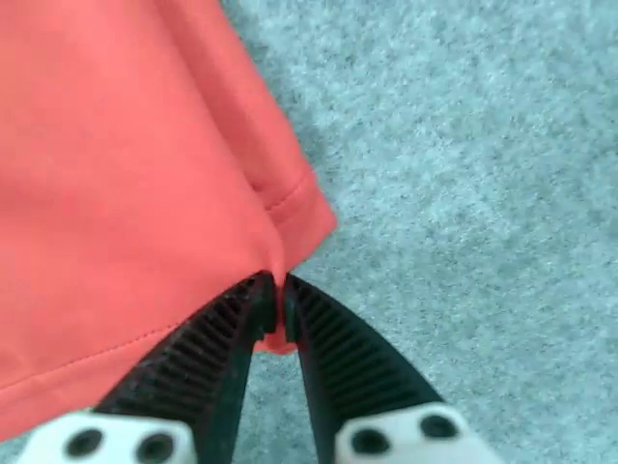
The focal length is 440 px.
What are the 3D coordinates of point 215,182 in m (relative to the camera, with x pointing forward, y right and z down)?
(0.133, -0.026, -0.013)

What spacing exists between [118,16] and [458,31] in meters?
0.098

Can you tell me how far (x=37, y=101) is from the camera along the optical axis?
0.401 ft

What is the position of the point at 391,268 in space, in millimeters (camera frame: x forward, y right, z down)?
(162, 32, 16)

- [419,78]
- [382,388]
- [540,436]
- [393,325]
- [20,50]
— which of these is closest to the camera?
[382,388]

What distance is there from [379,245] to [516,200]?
0.167 ft

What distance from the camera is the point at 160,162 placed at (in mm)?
130

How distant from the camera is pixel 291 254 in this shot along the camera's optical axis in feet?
0.476

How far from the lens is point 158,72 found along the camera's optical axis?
12.1cm

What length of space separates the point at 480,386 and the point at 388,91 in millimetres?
129

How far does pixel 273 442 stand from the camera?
7.27 inches

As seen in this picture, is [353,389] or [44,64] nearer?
[353,389]

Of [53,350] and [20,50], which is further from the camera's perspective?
[53,350]

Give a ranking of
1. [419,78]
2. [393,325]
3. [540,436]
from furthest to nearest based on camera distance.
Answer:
[540,436]
[393,325]
[419,78]

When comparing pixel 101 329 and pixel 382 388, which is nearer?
pixel 382 388

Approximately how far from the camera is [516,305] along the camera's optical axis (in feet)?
0.570

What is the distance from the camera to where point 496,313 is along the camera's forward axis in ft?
0.571

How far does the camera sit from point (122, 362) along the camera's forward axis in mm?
152

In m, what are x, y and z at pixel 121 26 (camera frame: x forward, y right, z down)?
(0.116, -0.048, -0.052)

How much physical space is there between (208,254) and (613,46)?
147 millimetres

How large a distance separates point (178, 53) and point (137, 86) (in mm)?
14

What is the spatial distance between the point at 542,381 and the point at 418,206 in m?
0.103

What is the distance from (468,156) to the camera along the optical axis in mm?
149
